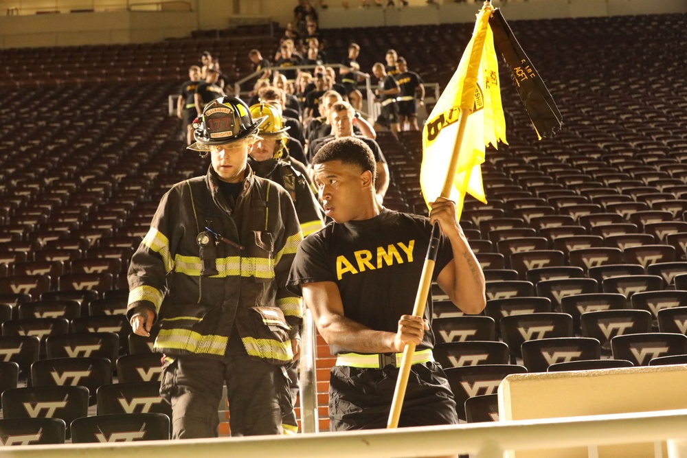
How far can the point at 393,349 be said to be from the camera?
105 inches

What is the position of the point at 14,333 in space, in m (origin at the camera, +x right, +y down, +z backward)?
(-2.79, 0.89, -6.54)

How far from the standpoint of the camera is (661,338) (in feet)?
17.8

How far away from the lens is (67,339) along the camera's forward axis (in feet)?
19.7

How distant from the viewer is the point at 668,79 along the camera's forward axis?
2045cm

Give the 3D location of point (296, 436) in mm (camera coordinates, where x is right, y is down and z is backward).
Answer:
(-97, 427, -1588)

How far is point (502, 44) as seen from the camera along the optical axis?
3900 millimetres

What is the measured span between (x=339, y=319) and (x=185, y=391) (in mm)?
914

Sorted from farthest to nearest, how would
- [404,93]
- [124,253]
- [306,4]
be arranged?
[306,4] > [404,93] > [124,253]

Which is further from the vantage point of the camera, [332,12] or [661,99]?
[332,12]

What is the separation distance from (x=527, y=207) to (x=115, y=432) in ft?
24.7

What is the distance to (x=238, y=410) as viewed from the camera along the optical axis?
3385 mm

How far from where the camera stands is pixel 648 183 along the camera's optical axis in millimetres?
11812

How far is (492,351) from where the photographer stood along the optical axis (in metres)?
5.29

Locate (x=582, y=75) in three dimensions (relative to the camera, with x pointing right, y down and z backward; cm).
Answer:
(673, -432, -2173)

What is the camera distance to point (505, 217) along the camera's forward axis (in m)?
10.3

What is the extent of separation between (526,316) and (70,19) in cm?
2705

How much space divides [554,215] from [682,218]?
170 centimetres

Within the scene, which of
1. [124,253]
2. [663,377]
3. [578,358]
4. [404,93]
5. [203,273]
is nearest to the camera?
[663,377]

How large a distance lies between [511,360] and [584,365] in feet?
4.27

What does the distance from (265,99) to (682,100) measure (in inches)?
571

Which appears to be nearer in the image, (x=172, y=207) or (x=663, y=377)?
(x=663, y=377)
